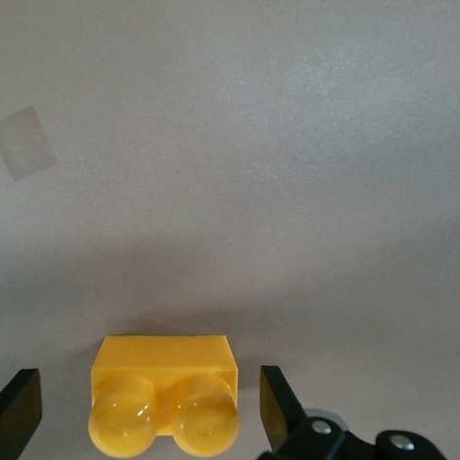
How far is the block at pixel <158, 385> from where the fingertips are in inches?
Approximately 0.3 inches
